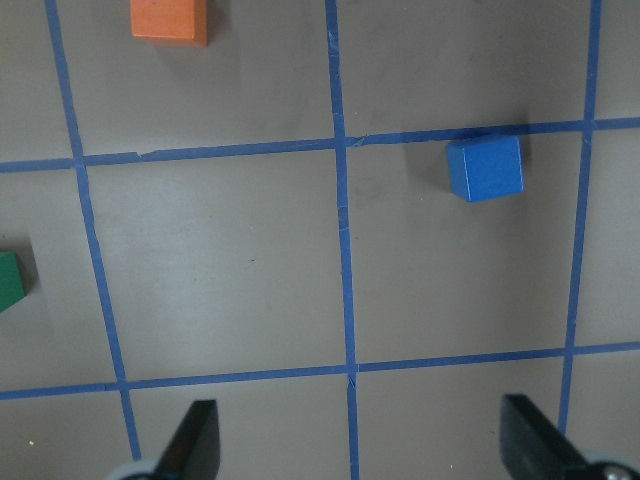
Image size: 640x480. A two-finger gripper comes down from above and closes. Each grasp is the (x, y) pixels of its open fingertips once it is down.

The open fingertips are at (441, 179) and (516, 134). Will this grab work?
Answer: Yes

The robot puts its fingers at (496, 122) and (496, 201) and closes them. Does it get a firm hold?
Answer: Yes

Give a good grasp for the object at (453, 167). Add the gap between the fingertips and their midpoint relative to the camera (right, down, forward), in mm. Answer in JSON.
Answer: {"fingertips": [[432, 171], [528, 155]], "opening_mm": 88, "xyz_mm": [144, -69, 423]}

